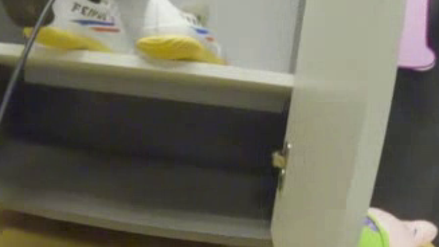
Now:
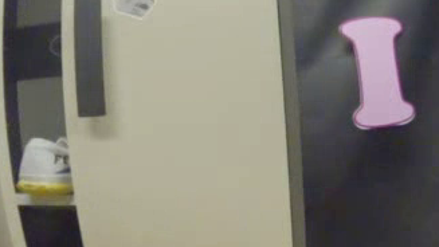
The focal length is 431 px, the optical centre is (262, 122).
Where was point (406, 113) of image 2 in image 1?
[427, 60]
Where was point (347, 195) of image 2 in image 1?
hidden
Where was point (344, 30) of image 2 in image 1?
out of view
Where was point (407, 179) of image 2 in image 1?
[412, 129]
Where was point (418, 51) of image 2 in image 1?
out of view
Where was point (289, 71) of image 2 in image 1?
out of view
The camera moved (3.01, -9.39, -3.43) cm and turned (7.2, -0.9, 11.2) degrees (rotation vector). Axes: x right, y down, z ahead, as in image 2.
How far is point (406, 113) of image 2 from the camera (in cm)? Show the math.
Match in image 1: (427, 60)
Lens distortion: too large to triangulate
Depth by eye ≈ 102.7 cm
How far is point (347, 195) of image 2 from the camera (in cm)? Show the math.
Match in image 1: hidden, so can't triangulate
Depth by eye ≈ 108.0 cm
